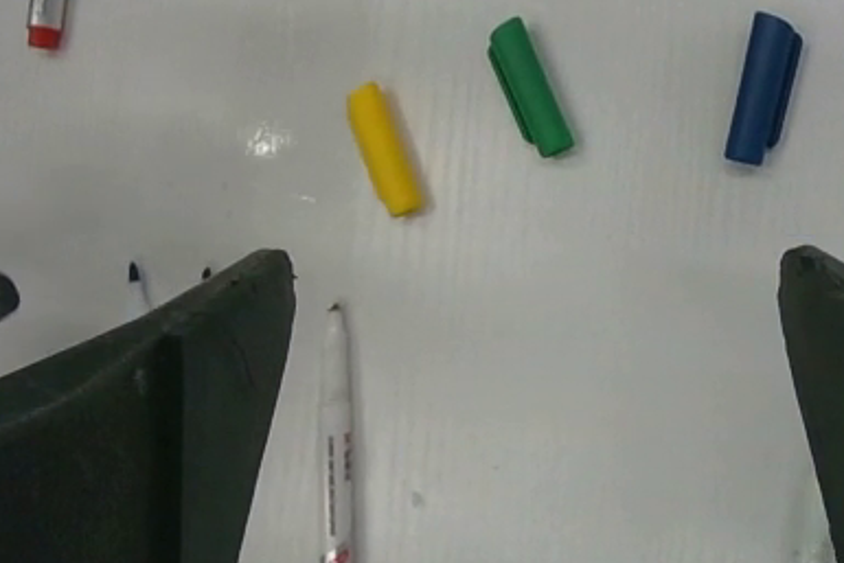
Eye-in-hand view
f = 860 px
The gripper is, relative to the white pen at (338, 454) in this image, on the right.
Looking at the image, the white pen at (338, 454) is positioned relative to the yellow cap at (367, 108) in this vertical direction: down.
The sideways direction that takes the gripper toward the yellow cap at (367, 108) is left.
